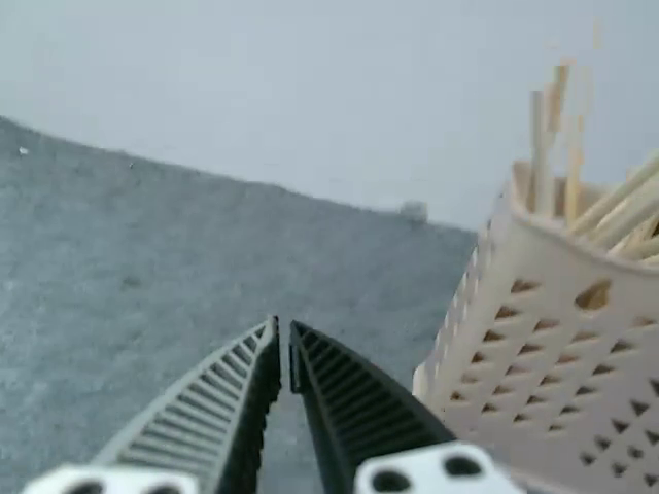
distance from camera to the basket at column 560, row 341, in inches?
7.9 inches
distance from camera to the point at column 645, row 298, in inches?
7.1 inches
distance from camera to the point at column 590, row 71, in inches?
14.9 inches
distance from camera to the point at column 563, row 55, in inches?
14.6 inches
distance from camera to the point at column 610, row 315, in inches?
7.4 inches
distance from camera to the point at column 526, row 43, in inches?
14.4 inches
